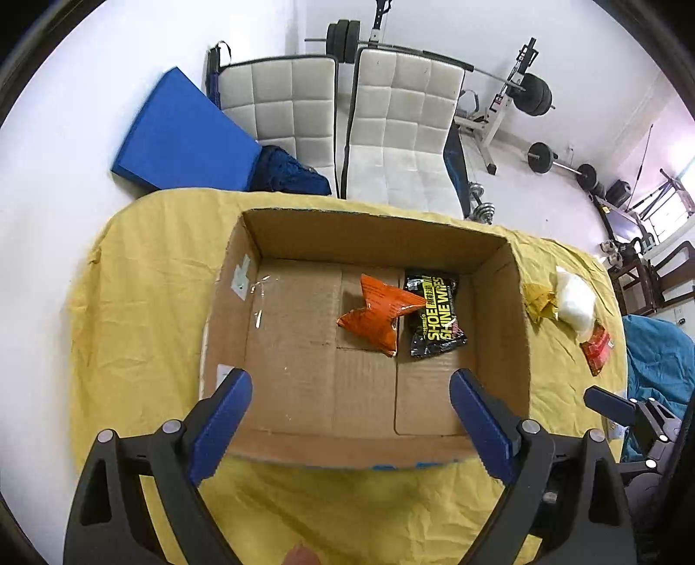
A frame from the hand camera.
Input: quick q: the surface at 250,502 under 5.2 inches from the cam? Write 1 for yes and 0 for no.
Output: 0
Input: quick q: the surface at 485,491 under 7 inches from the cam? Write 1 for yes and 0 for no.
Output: 0
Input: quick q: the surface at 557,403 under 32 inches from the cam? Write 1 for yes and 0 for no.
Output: 1
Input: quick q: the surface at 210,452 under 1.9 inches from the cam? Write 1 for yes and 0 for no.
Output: 0
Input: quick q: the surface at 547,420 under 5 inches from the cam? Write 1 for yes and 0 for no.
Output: 0
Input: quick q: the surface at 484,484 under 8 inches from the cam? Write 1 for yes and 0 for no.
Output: 0
